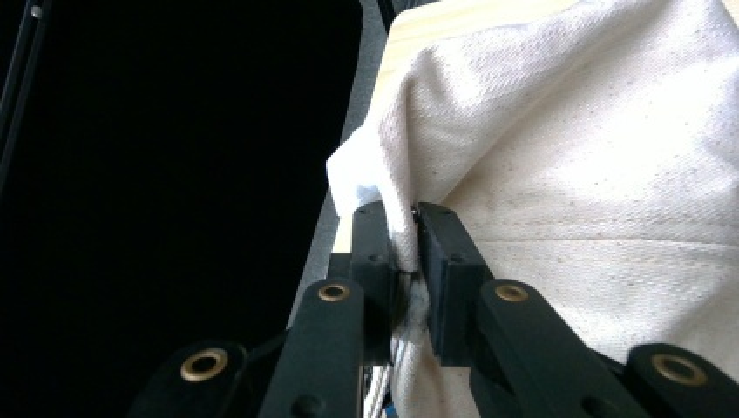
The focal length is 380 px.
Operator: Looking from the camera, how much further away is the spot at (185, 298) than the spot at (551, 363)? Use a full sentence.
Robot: From the camera, the spot at (185, 298) is more distant than the spot at (551, 363) by 40.5 inches.
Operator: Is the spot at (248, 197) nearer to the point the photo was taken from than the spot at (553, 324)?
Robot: no
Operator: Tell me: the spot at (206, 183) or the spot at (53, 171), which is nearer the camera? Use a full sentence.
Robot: In the comparison between the spot at (206, 183) and the spot at (53, 171), the closer to the camera is the spot at (53, 171).
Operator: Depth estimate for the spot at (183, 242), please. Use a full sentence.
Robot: Looking through the camera, the spot at (183, 242) is about 41.4 inches away.
